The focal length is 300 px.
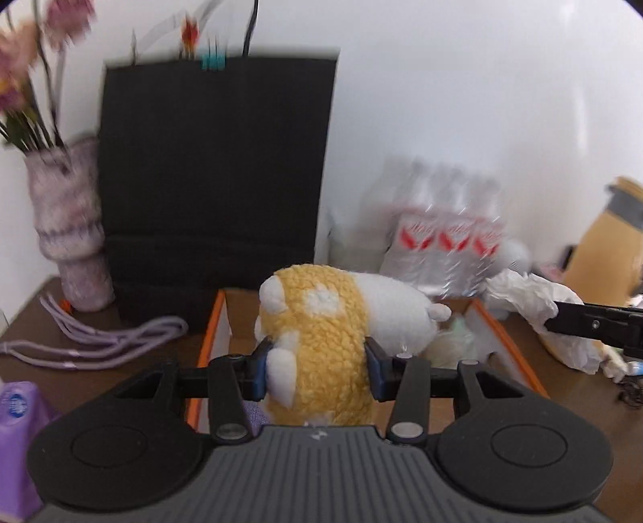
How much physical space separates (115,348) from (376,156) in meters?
0.41

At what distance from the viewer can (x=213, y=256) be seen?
0.31 meters

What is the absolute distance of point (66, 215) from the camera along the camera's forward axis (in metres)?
0.26

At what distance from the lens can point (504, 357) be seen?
11.57 inches

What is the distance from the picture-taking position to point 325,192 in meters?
0.40

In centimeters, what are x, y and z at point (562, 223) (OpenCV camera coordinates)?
(49.4, -9.5, 46.0)

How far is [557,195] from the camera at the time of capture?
42.8 cm

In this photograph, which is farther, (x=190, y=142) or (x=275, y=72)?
(x=190, y=142)

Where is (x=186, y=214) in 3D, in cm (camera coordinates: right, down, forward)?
(-13.9, -5.8, 28.7)

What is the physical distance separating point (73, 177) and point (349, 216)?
37.3cm

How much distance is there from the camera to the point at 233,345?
339mm

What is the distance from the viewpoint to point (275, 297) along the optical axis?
14.2cm

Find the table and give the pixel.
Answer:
[582, 403]

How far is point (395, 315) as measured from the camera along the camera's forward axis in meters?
0.16

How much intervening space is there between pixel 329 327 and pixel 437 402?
0.788 feet

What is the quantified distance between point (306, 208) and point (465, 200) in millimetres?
246

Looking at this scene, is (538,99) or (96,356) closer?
(96,356)

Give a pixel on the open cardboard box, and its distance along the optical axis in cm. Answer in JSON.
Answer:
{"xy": [209, 333], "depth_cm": 26.0}

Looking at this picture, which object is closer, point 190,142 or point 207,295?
point 190,142
